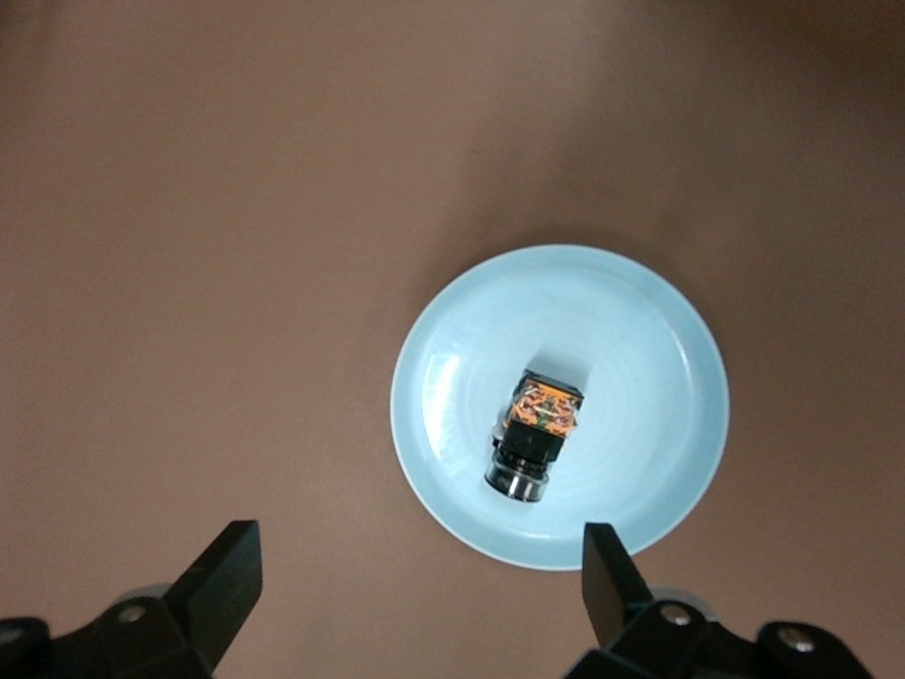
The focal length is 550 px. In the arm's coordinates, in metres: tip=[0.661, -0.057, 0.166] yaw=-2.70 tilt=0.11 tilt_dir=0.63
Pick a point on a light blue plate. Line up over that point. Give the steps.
Light blue plate: at (586, 317)
Spot straight below the gripper: (469, 422)
Offset right in the picture ≈ 0.066 m
Offset up in the picture ≈ 0.061 m
Picture right, in the arm's axes = (cos(yaw), sin(yaw)) = (cos(-2.70), sin(-2.70)) = (-0.904, -0.427)
Picture up, in the arm's axes = (-sin(yaw), cos(yaw)) = (0.427, -0.904)
Move = offset right · picture right + offset up · picture up = 0.066 · (-0.904, -0.427) + 0.061 · (0.427, -0.904) = (-0.034, -0.083) m
Target = tip + move = (0.661, -0.057) + (-0.034, -0.083) = (0.627, -0.140) m
Distance to move = √((-0.034)² + (-0.083)²) = 0.090 m
Lined up to begin with (within 0.02 m)? 0.090 ≥ 0.02, so no
